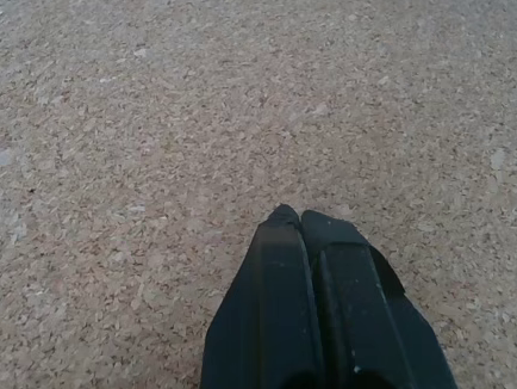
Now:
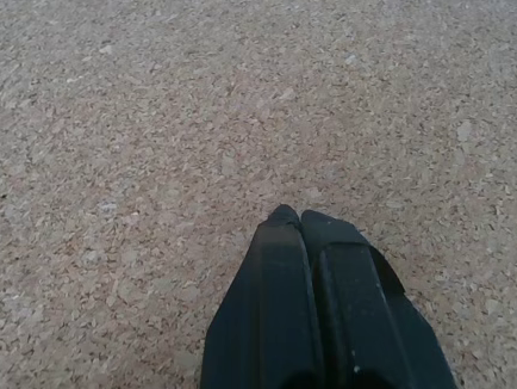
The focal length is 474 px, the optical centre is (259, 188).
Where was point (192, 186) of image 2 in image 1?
[222, 194]
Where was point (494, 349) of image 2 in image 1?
out of view
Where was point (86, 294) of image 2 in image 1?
[110, 295]
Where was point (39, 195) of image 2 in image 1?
[68, 192]
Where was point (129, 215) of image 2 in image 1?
[157, 219]
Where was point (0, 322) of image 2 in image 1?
[22, 318]
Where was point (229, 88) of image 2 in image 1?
[262, 99]
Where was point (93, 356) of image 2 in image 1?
[115, 359]
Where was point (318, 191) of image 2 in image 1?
[349, 209]
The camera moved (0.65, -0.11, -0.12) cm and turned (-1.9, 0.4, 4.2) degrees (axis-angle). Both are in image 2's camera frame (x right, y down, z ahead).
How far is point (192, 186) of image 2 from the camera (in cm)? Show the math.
Same point in image 1: (222, 194)
Lens distortion: small
Without the rotation = (222, 194) rotated by (1.9, -0.4, -4.2) degrees = (219, 181)
Parallax in x = 219 - 192 = 27 px
Pixels from centre = 219 - 259 = -40 px
Depth = (focal length · move right - pixels from centre · move ahead) / parallax = (474 · 0.65 - (-40) · (-0.12)) / 27 = (308.1 - 4.8) / 27 = 303.3 / 27 = 11.2 cm
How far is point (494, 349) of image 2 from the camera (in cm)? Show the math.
Same point in image 1: out of view, so can't triangulate
Depth by eye ≈ 9.0 cm
